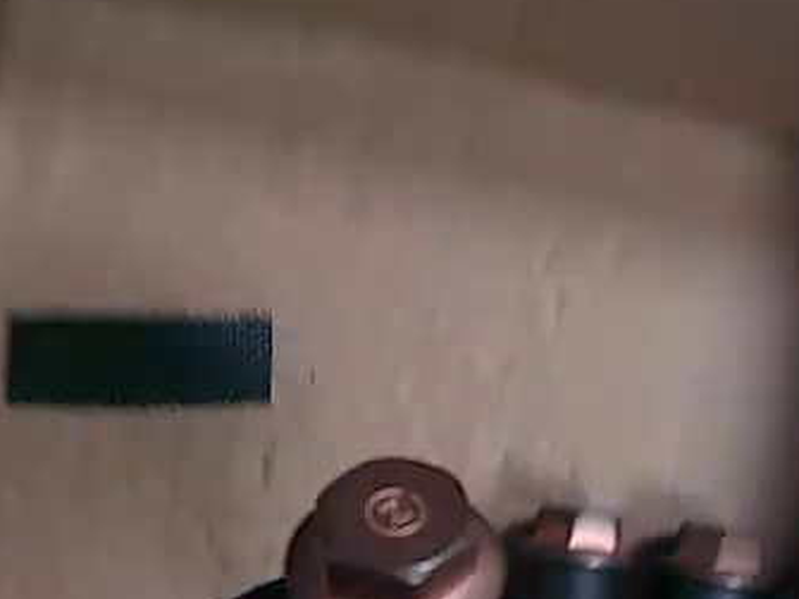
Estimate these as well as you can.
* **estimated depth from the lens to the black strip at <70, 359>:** 8 inches
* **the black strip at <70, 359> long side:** 2 inches
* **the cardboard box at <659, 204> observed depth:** 9 inches
